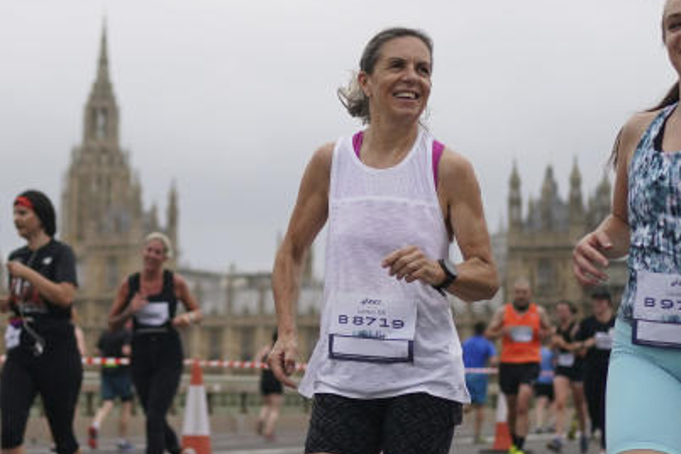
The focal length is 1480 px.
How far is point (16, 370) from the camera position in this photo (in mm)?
8101

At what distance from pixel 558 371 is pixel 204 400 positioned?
7.44 m

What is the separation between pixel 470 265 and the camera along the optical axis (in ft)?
13.1

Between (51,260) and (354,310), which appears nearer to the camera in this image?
(354,310)

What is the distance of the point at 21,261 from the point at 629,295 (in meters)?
5.35

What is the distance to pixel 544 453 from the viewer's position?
17.9 metres

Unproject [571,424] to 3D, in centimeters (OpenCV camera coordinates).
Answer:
(348, 297, 2226)

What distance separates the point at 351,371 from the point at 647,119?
1004 mm

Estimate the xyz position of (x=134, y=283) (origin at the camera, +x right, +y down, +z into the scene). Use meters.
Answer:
(-1.46, 0.40, 10.62)

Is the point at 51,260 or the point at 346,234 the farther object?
the point at 51,260

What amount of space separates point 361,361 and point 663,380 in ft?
2.89

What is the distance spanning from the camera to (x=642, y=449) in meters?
3.22

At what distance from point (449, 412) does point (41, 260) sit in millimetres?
4762

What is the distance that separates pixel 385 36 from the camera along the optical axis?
414 centimetres

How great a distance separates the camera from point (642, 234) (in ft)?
11.4

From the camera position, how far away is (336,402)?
389cm

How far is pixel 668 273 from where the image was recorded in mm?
3377

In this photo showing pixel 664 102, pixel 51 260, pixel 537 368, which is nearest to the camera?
pixel 664 102

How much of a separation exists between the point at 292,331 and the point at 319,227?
366mm

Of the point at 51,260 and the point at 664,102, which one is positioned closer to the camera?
the point at 664,102

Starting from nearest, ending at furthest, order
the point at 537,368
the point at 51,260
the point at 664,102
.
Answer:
1. the point at 664,102
2. the point at 51,260
3. the point at 537,368

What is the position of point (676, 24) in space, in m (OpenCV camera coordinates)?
(0.81, -0.49, 3.56)

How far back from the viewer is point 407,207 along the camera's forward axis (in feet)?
13.2
